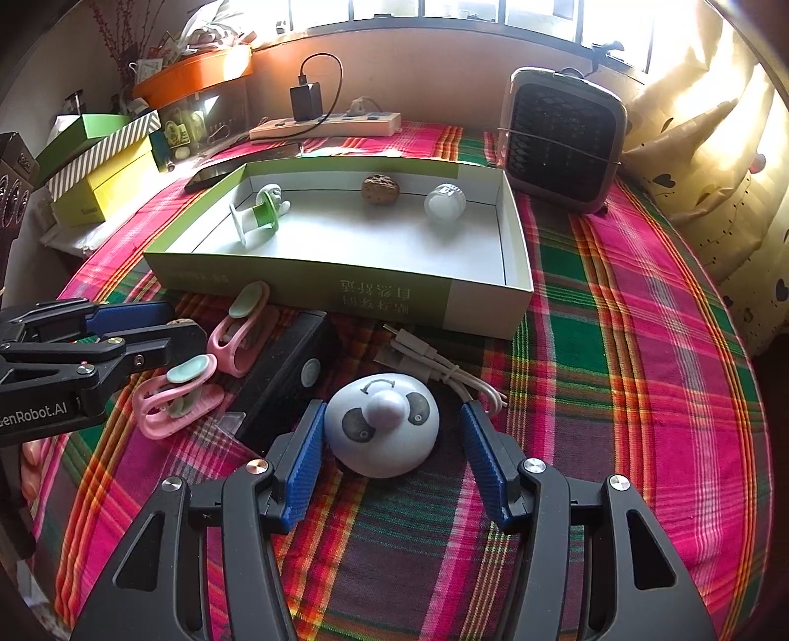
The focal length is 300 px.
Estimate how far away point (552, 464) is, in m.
0.109
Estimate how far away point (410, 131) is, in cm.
39.7
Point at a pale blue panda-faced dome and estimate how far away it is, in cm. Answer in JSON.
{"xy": [382, 419], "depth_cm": 10.0}
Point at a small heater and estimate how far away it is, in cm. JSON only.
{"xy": [562, 127], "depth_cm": 18.6}
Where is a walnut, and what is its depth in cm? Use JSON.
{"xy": [379, 190], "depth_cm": 21.1}
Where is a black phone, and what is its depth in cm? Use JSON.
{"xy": [212, 174], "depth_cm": 29.6}
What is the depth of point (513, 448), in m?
0.085
